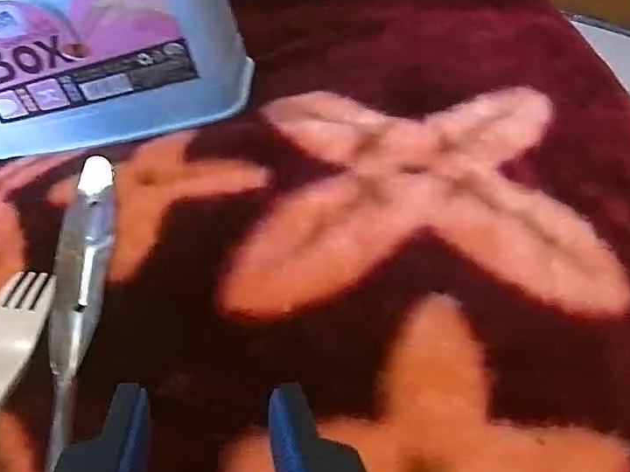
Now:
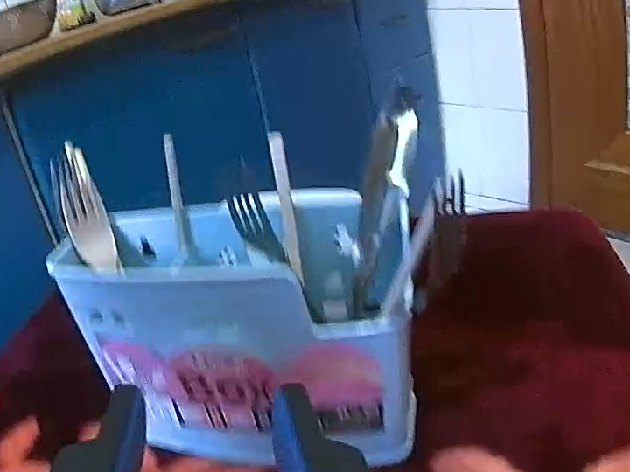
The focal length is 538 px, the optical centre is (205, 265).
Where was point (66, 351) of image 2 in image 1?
out of view
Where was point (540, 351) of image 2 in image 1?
[399, 13]
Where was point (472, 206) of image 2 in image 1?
out of view
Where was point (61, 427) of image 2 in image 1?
out of view
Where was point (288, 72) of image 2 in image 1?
out of view
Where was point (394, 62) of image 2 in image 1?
out of view
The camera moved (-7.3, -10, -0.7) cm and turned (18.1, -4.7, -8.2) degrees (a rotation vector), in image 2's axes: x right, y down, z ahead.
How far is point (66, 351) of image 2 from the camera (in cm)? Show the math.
Same point in image 1: out of view, so can't triangulate
Depth by eye ≈ 46.7 cm
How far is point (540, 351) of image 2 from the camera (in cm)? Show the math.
Same point in image 1: (399, 13)
Lens distortion: too large to triangulate
Depth by eye ≈ 31.9 cm
